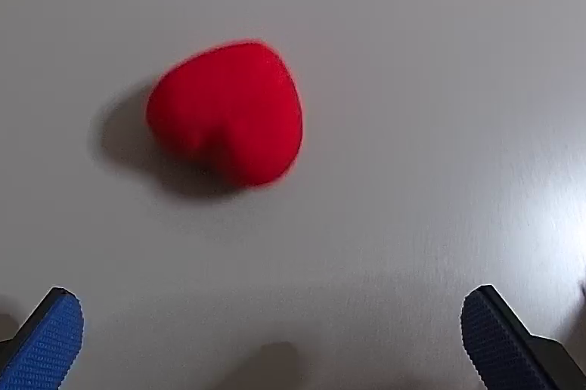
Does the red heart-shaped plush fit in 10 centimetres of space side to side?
yes
